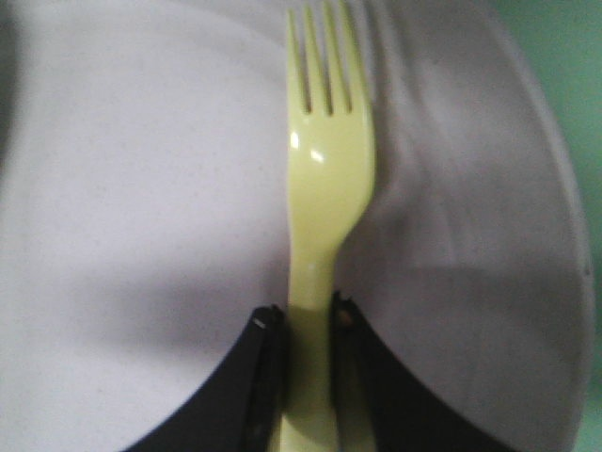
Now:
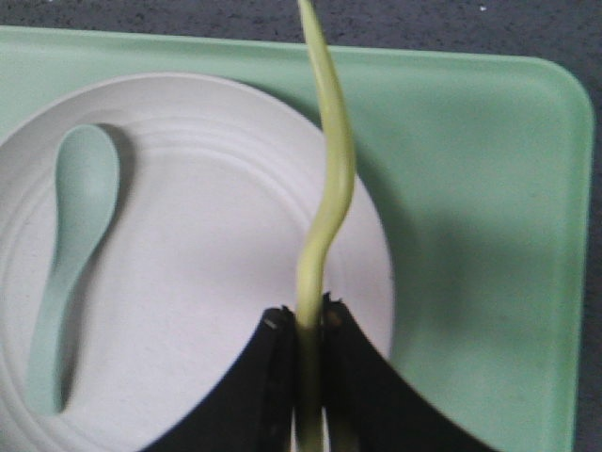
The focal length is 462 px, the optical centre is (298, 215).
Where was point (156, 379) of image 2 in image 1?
[110, 427]
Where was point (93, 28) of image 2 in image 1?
out of view
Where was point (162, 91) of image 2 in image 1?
out of view
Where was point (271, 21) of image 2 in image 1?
out of view
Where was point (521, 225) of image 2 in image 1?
out of view
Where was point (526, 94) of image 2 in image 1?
out of view
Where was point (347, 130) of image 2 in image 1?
moved
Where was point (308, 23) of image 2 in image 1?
out of view
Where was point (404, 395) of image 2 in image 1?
on the gripper
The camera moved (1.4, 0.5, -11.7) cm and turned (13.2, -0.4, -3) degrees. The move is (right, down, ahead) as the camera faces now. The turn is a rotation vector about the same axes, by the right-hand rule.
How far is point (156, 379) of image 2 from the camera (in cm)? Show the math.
Match in image 1: (110, 427)
Lens distortion: small
Corrected for the turn = (110, 427) rotated by (-13.2, 0.4, 3) degrees = (71, 561)
Disparity in y = 561 - 379 = 182 px
Pixels from centre = 561 - 215 = 346 px
Depth = (focal length * move down - pixels from centre * move ahead) / disparity = (462 * 0.5 - 346 * (-11.7)) / 182 = (231 - (-4048.2)) / 182 = 4279.2 / 182 = 23.5 cm
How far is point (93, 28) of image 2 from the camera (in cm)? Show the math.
Match in image 1: out of view, so can't triangulate
Depth by eye ~ 25.7 cm
